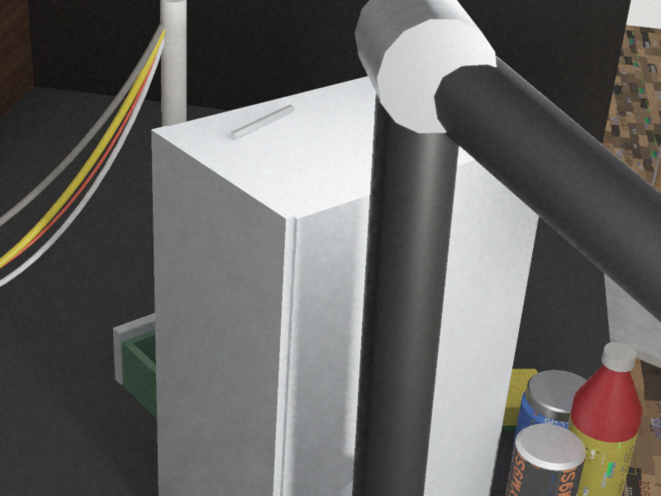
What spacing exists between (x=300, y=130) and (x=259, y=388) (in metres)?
0.210

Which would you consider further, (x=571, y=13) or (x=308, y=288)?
(x=571, y=13)

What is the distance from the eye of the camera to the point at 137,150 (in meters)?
1.834

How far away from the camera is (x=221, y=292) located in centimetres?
87.4

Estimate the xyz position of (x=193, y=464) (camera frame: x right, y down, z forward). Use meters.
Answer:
(-0.122, 0.193, 1.000)

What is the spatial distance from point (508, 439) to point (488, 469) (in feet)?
0.486

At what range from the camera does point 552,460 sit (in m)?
1.033

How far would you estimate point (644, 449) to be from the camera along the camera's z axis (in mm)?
2623

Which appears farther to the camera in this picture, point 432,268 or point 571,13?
point 571,13

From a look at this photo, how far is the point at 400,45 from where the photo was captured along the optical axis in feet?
2.005

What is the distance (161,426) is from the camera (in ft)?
3.383

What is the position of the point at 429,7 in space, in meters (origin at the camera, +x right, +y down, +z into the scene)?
(0.055, -0.134, 0.625)

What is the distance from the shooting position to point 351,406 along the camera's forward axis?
91.3 centimetres

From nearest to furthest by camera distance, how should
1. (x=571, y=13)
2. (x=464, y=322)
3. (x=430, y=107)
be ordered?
(x=430, y=107) < (x=464, y=322) < (x=571, y=13)

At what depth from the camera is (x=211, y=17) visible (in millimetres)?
1919

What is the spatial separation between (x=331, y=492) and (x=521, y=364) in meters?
0.492

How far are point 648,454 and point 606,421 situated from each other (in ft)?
5.445

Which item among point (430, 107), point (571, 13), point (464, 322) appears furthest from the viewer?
point (571, 13)

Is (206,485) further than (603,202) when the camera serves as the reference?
Yes

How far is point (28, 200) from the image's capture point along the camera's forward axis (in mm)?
1134

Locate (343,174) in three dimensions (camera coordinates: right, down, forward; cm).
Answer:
(1.0, -5.5, 84.2)

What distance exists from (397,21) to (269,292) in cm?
26.5

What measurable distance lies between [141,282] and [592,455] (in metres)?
0.665
